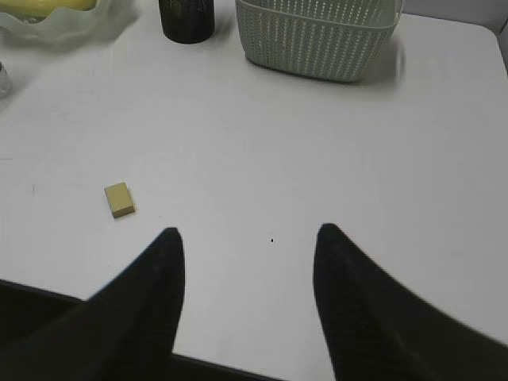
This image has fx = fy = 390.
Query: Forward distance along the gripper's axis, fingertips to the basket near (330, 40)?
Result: 0.377 m
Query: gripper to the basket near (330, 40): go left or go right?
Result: right
